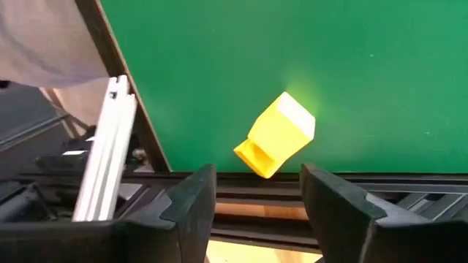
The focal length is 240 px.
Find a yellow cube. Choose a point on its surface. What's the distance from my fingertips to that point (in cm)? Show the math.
Where the fingertips would meet: pixel (262, 173), depth ≈ 10.9 cm
Yellow cube: pixel (281, 131), depth ≈ 15.1 cm
Forward = object depth − fingertip depth = 15.1 − 10.9 = 4.2 cm
Right of the fingertips ≈ 1.6 cm
Down from the fingertips ≈ -1.9 cm
Total distance = √(forward² + right² + down²) = √(4.2² + 1.6² + (-1.9)²) = 4.9 cm
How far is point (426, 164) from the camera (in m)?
0.158
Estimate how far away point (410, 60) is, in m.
0.133
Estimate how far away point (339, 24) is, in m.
0.136
